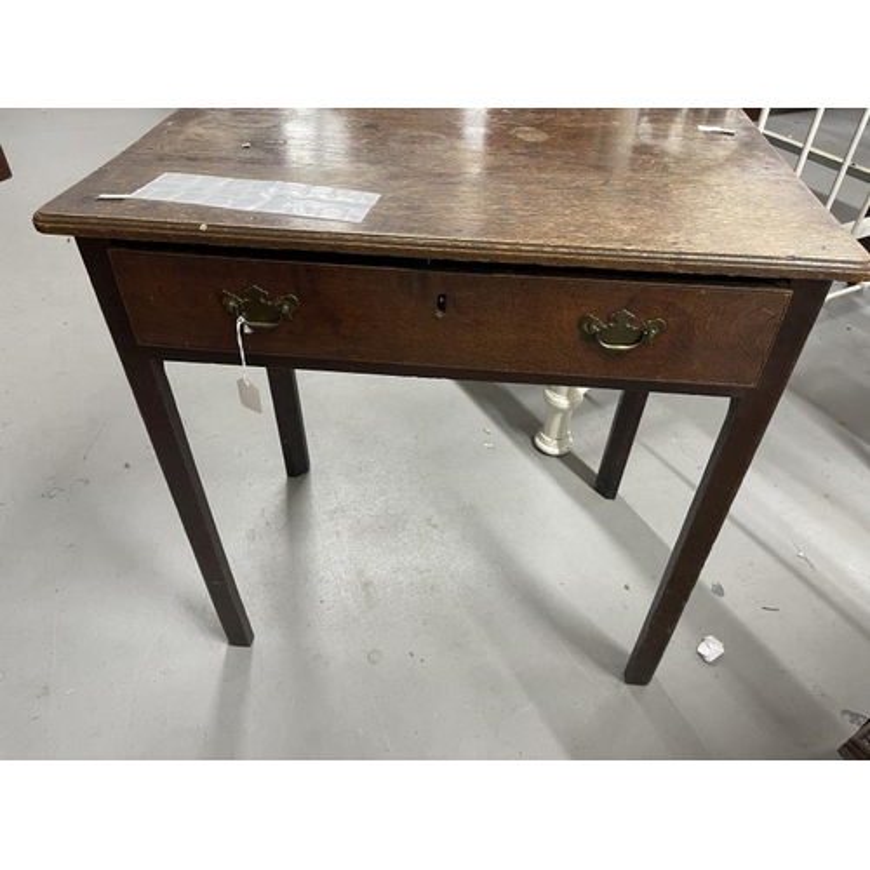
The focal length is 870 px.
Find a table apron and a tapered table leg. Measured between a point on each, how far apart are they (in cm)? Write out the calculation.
Table apron: pixel (455, 322), depth: about 85.1 cm
Tapered table leg: pixel (169, 448), depth: about 100.3 cm
Offset in the image plane: about 35.0 cm
Depth offset = 100.3 - 85.1 = 15.2 cm
Total distance = sqrt(offset in the image plane^2 + depth offset^2) = sqrt(35.0^2 + 15.2^2) = 38.2 cm
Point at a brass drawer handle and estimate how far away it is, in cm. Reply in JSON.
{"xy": [622, 331], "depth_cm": 83.0}
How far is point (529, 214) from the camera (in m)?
0.837
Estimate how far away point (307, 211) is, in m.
0.831
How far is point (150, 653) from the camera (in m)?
1.240
